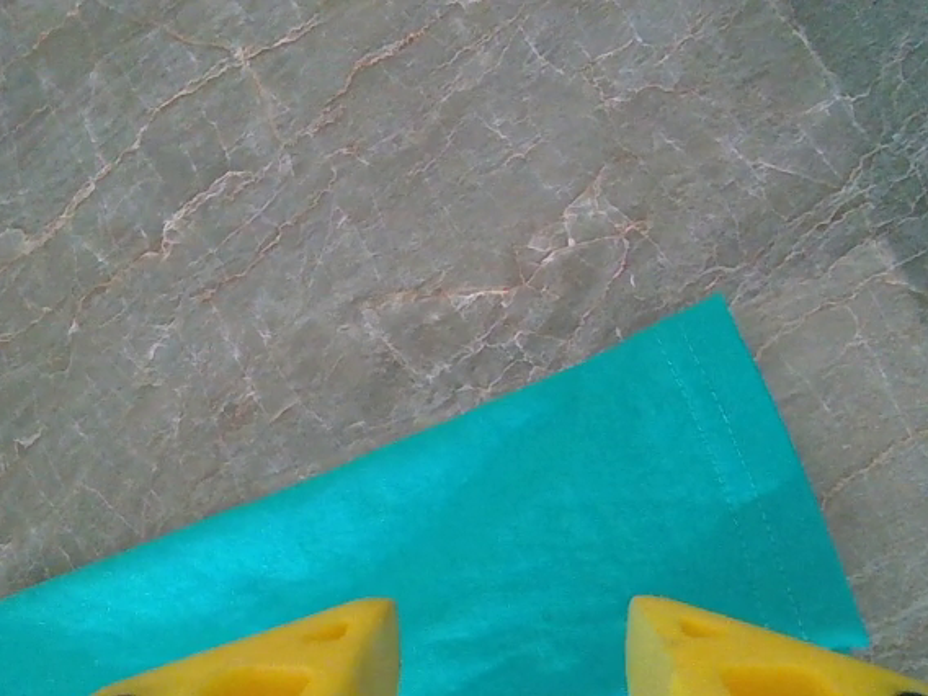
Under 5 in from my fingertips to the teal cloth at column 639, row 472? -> yes
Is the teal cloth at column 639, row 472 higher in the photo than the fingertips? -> yes
